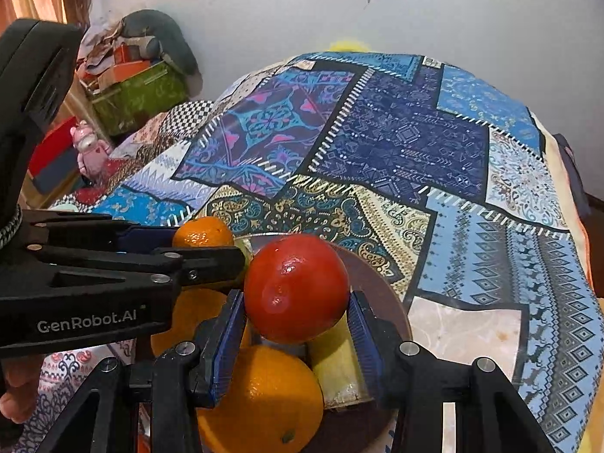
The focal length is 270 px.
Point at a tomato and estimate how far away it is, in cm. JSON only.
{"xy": [296, 281], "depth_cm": 10.0}
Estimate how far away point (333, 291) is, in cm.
10.4
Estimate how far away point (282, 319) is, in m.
0.100
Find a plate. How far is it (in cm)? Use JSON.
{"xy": [346, 431], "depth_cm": 12.3}
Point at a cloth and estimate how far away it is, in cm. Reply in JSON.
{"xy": [404, 160], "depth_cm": 29.0}
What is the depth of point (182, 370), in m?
0.065
